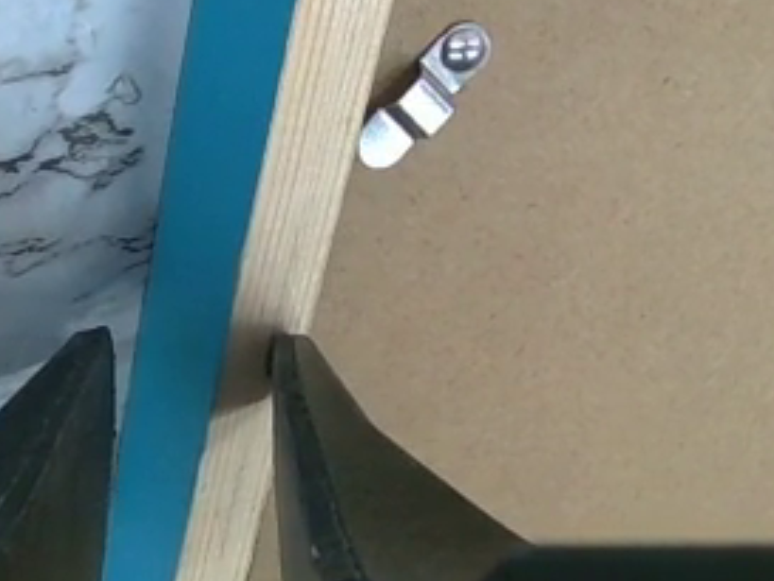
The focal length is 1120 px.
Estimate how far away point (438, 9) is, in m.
0.16
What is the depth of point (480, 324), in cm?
19.6
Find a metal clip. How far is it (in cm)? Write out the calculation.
Location: (455, 55)
Opposite edges: (367, 166), (484, 30)
Size in pixels = sqrt((484 - 367)^2 + (166 - 30)^2) = 179 px
Physical size ≈ 2.6 cm
Depth = focal length * physical size / size in pixels = 1120 * 2.6 / 179 = 16.3 cm
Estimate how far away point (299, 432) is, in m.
0.11
